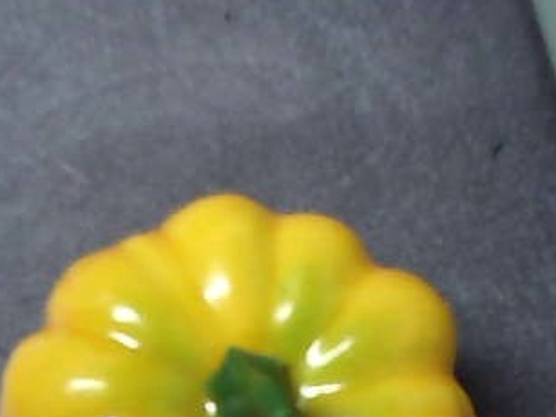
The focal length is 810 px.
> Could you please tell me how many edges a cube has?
Twelve edges
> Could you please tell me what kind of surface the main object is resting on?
It is resting on a dark grey surface.
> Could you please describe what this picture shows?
It shows part of a shiny, yellow, ribbed object that looks like a small pumpkin with a green stem, against a dark grey background.
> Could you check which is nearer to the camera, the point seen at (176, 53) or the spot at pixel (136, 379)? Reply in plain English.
Of the point seen at (176, 53) and the spot at pixel (136, 379), the lower depth value goes to the spot at pixel (136, 379).
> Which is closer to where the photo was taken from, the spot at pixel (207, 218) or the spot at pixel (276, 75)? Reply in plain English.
When the spot at pixel (207, 218) and the spot at pixel (276, 75) are compared by distance to the camera, the closer is the spot at pixel (207, 218).
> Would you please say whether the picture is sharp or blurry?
Somewhat blurry
